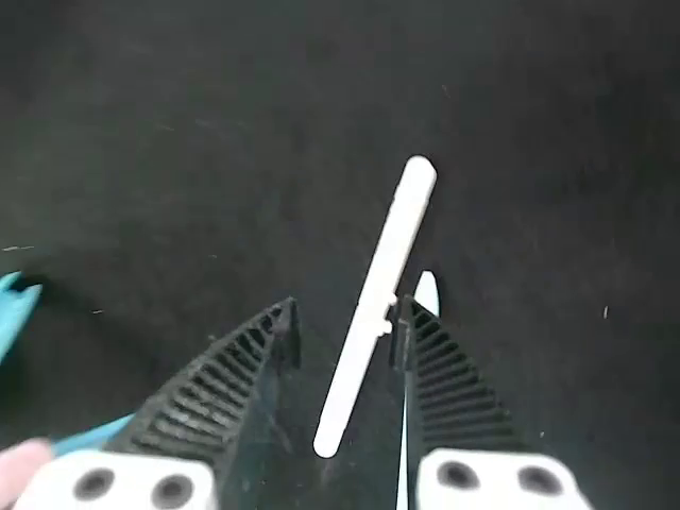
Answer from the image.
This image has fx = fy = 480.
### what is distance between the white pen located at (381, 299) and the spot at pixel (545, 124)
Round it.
Around 11 cm.

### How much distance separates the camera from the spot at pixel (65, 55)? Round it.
Around 28 cm.

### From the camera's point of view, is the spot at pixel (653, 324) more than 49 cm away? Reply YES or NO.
NO.

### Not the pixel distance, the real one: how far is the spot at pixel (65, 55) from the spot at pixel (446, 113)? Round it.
Somewhere around 22 cm.

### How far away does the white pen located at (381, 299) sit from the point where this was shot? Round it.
Roughly 23 cm from the viewpoint.

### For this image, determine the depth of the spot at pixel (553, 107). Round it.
It's about 21 cm away.

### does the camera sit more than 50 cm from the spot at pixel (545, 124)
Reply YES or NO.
NO.

